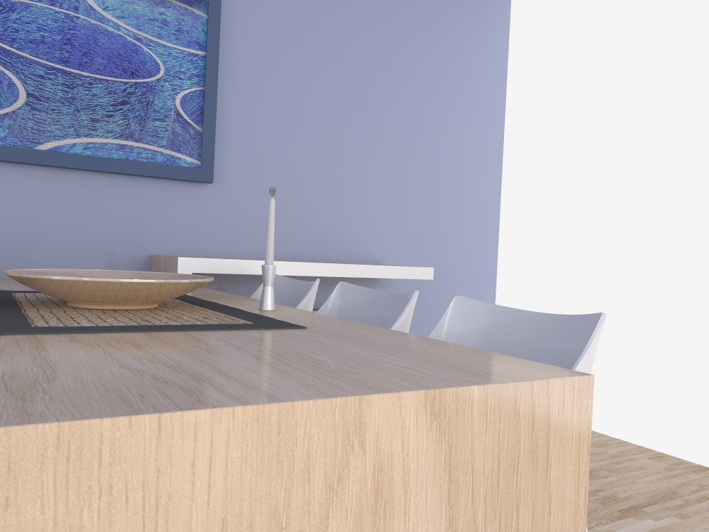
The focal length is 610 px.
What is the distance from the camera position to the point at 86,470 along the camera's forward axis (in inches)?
21.8

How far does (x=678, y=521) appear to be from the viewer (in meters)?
2.16

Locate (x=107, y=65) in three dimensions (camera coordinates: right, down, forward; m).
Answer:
(-1.07, -0.87, 2.66)

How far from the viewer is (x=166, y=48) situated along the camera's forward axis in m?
2.79

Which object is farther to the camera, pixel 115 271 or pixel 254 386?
pixel 115 271

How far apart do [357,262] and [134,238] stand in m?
1.20

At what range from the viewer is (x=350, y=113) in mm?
3371

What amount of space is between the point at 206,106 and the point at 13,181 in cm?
89

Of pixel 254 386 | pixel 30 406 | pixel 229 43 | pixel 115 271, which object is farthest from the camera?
pixel 229 43

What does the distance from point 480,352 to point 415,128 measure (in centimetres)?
270

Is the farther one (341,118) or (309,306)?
(341,118)

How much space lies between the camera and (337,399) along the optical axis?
686 mm

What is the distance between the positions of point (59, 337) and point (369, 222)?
2528 mm

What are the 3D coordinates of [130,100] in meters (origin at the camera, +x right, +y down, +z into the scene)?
(-0.99, -0.73, 2.71)

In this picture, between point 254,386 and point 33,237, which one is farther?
point 33,237

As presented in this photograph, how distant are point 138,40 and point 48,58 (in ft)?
1.26

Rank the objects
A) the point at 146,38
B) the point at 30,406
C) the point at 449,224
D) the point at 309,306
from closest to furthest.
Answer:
the point at 30,406
the point at 309,306
the point at 146,38
the point at 449,224

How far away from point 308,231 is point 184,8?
1215mm

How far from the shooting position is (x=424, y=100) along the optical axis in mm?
3626

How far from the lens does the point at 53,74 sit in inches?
101

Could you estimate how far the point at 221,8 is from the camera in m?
2.98

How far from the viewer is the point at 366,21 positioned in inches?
134

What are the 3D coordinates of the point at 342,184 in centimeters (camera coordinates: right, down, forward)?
(-7, -45, 336)
